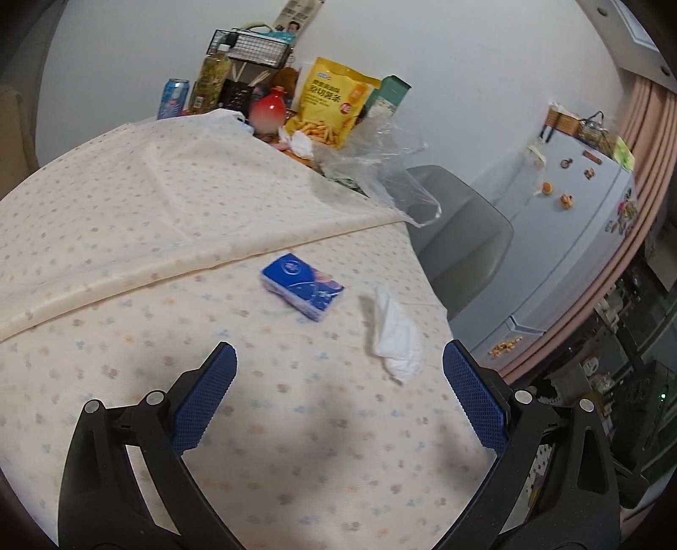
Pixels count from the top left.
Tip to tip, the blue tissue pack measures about 7 cm.
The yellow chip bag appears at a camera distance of 61 cm.
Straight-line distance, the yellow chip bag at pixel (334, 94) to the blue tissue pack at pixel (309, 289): 63 cm.
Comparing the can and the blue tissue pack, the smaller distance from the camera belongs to the blue tissue pack.
